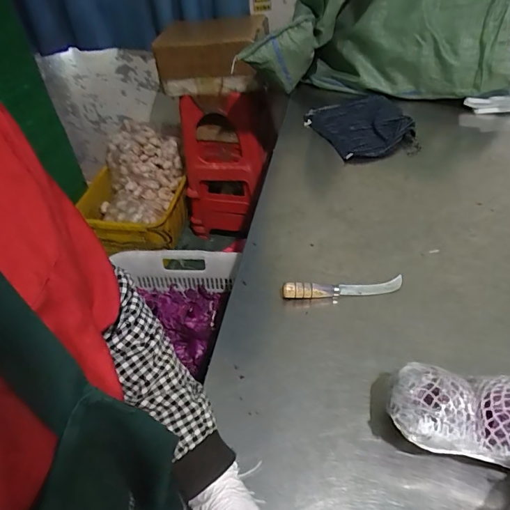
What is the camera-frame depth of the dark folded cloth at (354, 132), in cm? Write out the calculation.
Opposite edges: (304, 116), (418, 148)
Physical span across the line of sight ≈ 33.0 cm
Span in pixels = √((418 - 304)² + (148 - 116)²) = 118 px
Focal length ≈ 400 px
Distance from the camera = focal length · physical span / span in pixels = 400 · 33.0 / 118 = 111.9 cm
